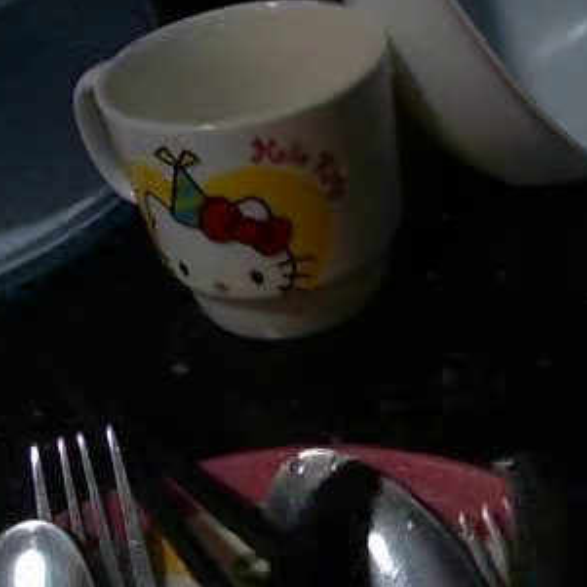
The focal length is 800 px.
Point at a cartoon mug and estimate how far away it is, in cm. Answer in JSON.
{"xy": [254, 160], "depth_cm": 21.1}
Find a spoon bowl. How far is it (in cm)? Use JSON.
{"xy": [418, 568], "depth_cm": 15.6}
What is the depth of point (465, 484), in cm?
18.6
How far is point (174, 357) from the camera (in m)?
0.269
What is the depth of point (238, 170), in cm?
21.2
